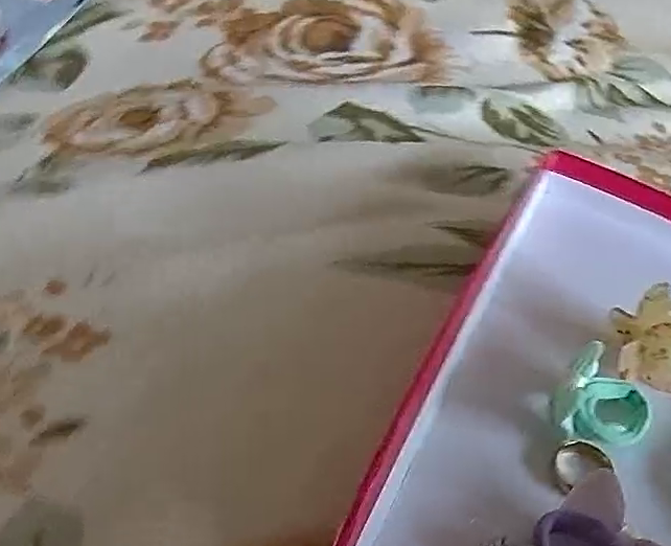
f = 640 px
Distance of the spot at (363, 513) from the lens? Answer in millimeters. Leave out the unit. 162
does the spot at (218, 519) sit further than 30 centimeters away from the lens No.
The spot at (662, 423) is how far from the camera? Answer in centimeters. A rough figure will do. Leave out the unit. 22
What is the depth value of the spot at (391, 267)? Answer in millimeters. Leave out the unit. 293
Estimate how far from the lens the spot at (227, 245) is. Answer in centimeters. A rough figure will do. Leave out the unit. 32
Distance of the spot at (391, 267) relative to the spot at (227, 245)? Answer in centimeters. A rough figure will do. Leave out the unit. 8
